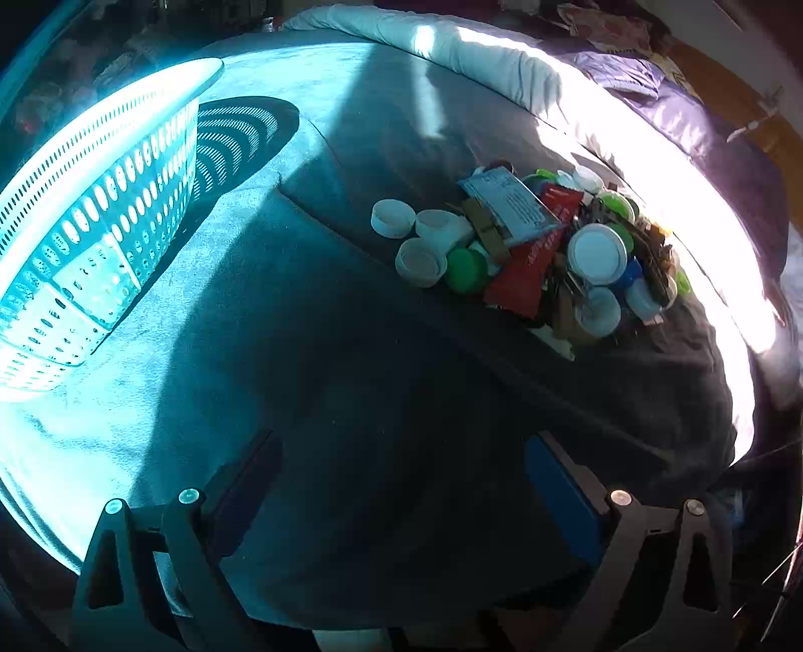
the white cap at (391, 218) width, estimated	29 mm
